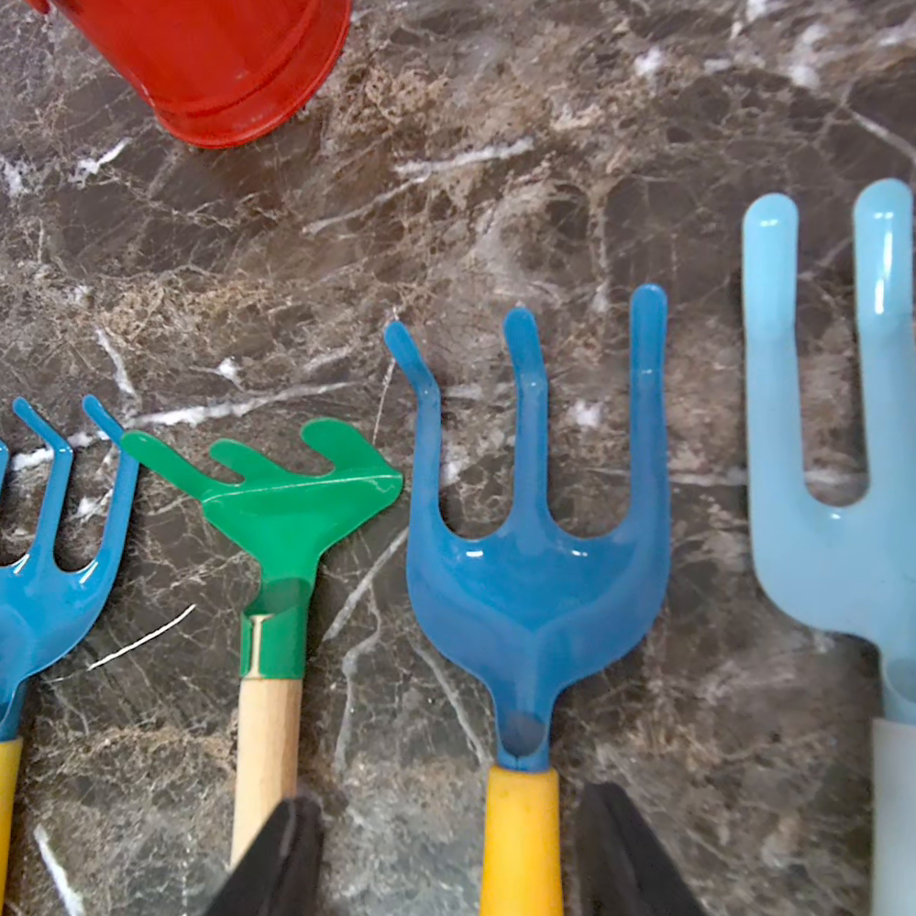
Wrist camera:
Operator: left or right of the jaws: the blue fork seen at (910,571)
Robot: Looks like right.
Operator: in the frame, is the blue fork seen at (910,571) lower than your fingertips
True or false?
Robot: False.
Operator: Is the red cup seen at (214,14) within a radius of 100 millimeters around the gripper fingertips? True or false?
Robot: false
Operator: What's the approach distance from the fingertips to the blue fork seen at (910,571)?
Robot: 2.2 inches from the fingertips.
